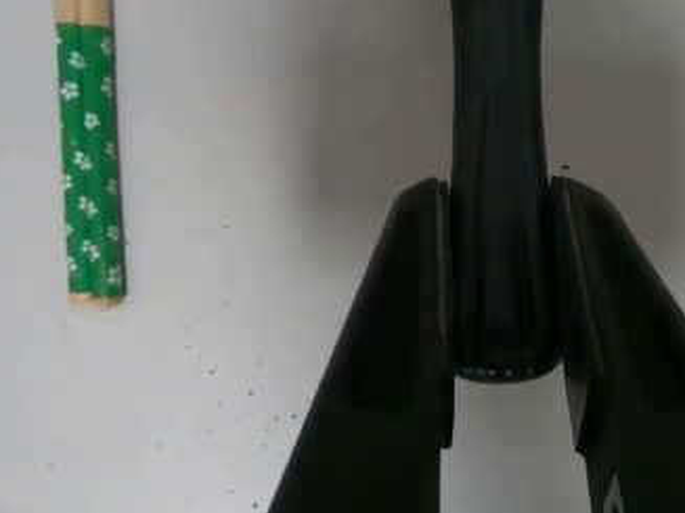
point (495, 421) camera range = 18.8 centimetres
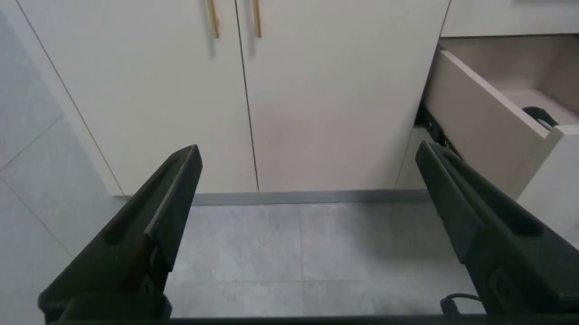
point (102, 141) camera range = 72.9 centimetres
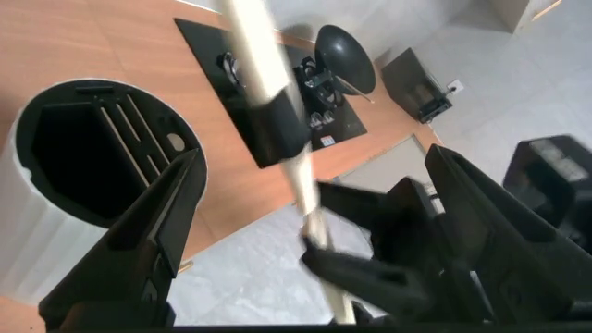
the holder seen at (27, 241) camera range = 21.9 centimetres
